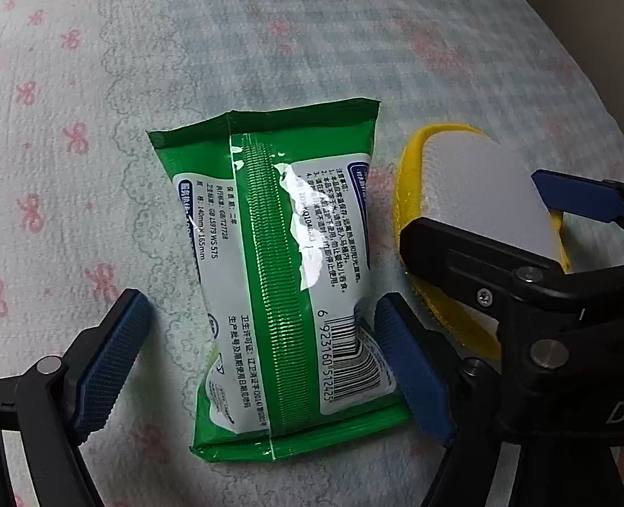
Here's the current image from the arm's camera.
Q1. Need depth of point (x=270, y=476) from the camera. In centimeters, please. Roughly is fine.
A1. 11

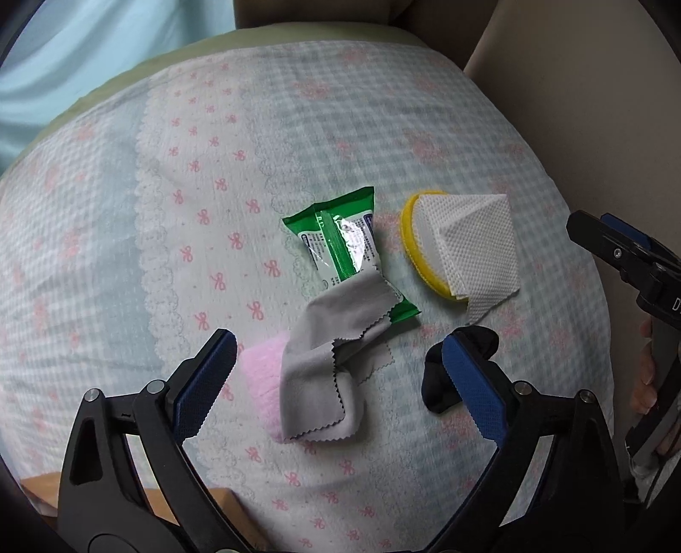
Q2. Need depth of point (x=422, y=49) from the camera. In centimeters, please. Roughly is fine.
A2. 36

